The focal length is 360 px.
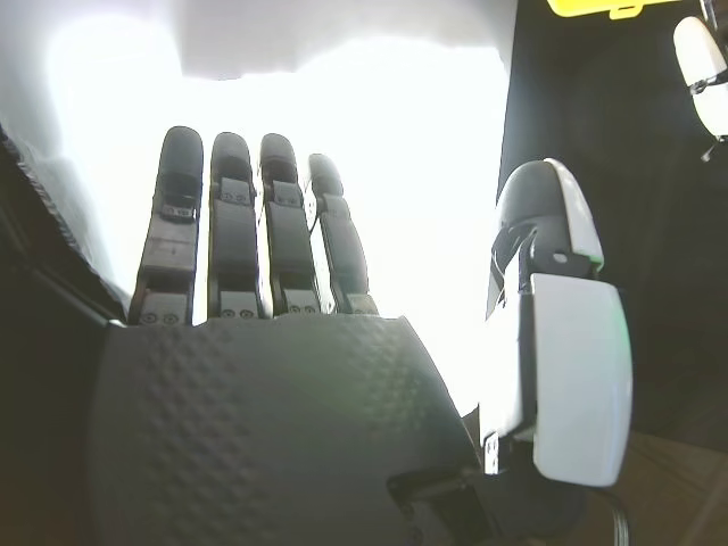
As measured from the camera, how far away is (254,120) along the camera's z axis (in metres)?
0.36

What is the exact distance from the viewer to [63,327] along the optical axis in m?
0.39

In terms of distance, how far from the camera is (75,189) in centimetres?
30.8

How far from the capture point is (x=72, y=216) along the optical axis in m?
0.32

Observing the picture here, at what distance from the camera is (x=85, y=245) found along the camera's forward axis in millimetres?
333

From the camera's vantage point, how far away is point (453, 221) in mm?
538

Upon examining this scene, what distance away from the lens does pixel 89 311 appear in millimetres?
409

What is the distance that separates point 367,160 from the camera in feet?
1.44

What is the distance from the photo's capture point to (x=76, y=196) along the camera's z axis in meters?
0.31
